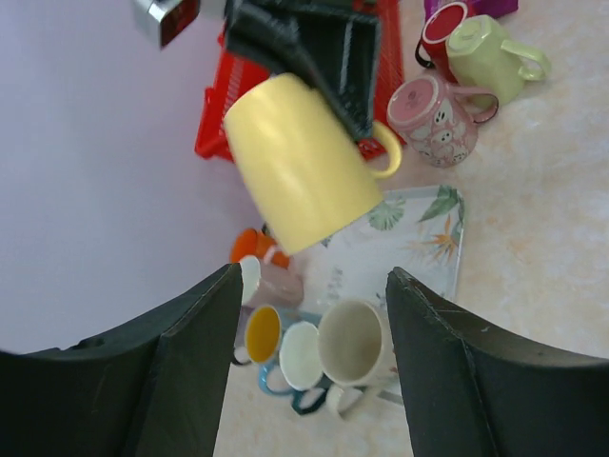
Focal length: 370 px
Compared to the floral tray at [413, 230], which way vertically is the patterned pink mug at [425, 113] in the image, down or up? up
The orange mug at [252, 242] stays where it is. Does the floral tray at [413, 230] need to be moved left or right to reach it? left
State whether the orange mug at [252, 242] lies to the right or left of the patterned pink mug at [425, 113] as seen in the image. left
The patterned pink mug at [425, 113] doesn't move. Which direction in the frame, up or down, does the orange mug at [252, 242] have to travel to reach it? up
